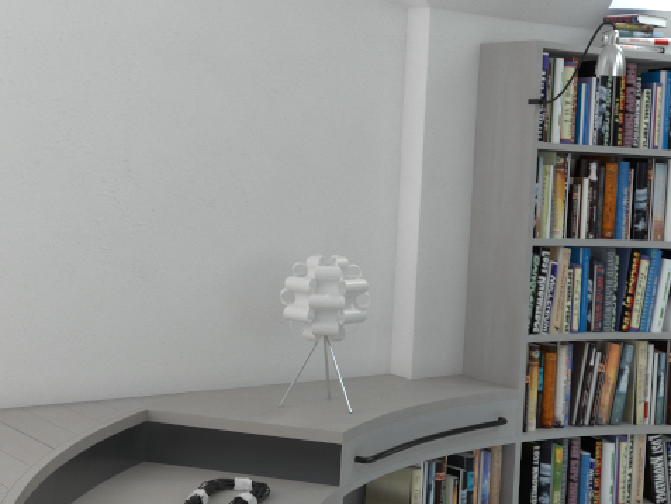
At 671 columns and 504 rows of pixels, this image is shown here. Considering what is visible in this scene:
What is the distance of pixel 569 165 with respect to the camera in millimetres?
4959

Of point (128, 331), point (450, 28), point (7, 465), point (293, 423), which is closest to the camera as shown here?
point (7, 465)

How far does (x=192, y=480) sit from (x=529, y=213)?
1.68m

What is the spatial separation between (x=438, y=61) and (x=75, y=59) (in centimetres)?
147

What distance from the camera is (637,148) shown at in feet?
16.4

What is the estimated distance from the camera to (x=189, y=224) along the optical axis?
448cm

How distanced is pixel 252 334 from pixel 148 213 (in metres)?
0.63

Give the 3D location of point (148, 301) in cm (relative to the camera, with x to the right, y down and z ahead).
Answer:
(-65, 17, 442)

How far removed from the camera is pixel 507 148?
16.1 ft

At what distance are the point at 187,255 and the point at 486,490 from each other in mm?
1490

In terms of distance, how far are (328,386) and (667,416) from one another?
5.24ft

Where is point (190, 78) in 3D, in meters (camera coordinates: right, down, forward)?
(-0.51, -0.61, 4.43)

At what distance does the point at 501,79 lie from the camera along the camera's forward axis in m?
4.93

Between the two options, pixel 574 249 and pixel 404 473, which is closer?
pixel 404 473

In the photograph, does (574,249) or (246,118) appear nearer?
(246,118)

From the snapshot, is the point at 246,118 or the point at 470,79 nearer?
the point at 246,118

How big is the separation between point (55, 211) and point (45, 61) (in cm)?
49

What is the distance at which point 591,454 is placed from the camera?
16.9ft

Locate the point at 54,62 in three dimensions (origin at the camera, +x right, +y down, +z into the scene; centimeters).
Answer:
(-92, -62, 414)

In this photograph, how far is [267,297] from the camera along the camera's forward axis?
471 cm

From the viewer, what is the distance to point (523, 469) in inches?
199

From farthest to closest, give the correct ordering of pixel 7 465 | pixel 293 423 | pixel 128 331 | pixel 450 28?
pixel 450 28
pixel 128 331
pixel 293 423
pixel 7 465

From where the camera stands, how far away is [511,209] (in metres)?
4.89
